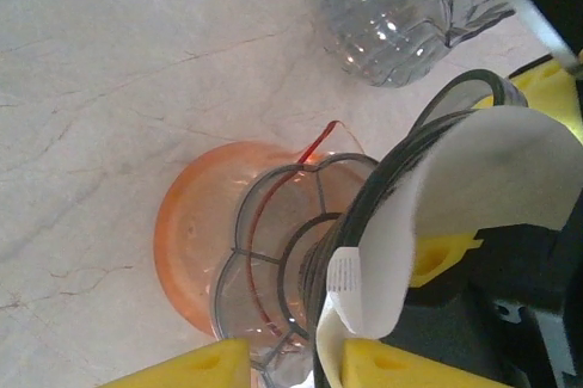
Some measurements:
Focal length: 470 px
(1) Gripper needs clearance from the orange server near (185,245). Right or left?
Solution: right
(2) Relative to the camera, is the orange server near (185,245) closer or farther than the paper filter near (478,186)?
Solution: farther
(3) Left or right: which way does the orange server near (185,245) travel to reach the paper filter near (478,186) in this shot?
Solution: right
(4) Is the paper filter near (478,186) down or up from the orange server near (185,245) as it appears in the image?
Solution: up
